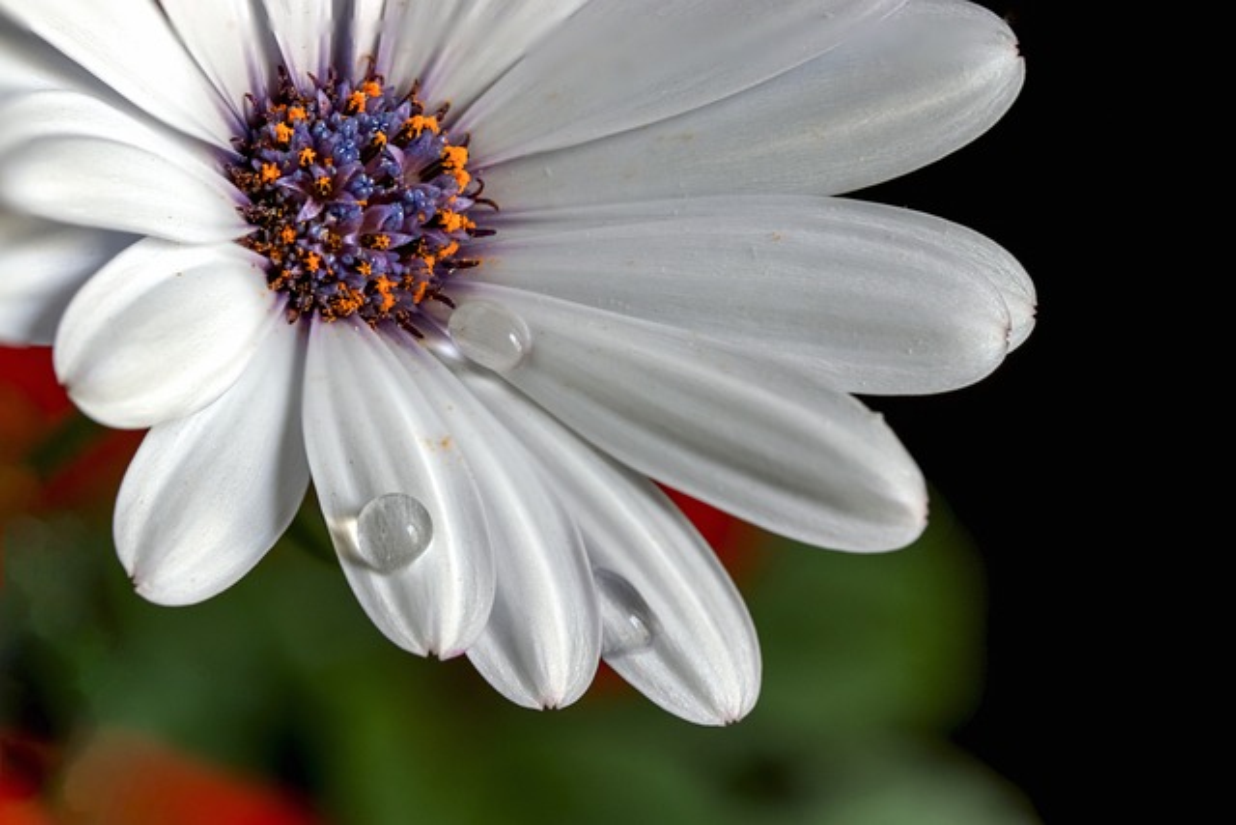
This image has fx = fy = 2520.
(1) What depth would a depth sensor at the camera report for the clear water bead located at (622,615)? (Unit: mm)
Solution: ~111 mm
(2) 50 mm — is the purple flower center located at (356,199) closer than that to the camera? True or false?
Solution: false
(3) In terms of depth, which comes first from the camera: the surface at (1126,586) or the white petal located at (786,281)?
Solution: the white petal located at (786,281)
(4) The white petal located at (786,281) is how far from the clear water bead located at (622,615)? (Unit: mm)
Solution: ~17 mm
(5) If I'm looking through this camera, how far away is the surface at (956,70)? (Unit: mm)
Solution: ~112 mm
